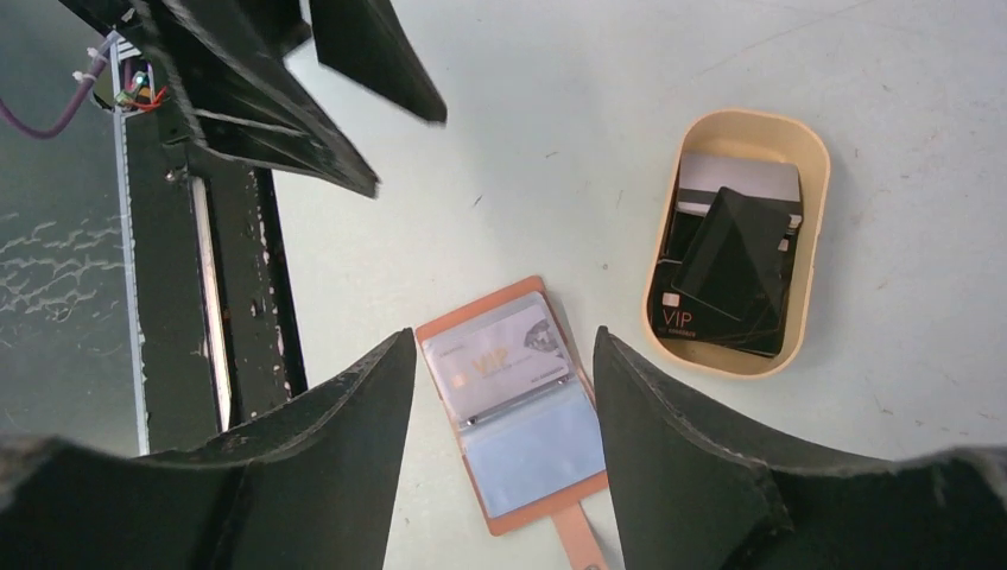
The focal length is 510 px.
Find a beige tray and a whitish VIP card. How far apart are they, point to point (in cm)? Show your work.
Beige tray: at (739, 133), depth ≈ 38.2 cm
Whitish VIP card: at (494, 362), depth ≈ 36.7 cm
Offset across the image ≈ 24.9 cm
Depth offset = 38.2 - 36.7 = 1.5 cm
Total distance = √(offset across the image² + depth offset²) = √(24.9² + 1.5²) = 24.9 cm
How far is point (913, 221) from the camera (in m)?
0.37
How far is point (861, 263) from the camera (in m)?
0.37
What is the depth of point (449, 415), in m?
0.38
